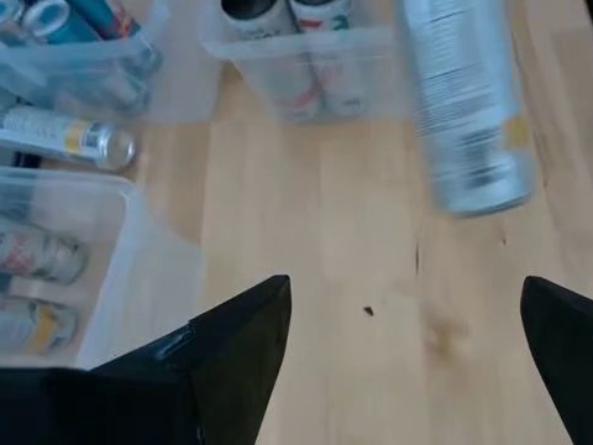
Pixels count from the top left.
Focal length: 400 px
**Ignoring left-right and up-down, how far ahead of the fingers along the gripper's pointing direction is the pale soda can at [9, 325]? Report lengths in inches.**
8.3 in

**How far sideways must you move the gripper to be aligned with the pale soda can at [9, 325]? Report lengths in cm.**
Left: 32.9 cm

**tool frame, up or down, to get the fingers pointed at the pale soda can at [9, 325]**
Down

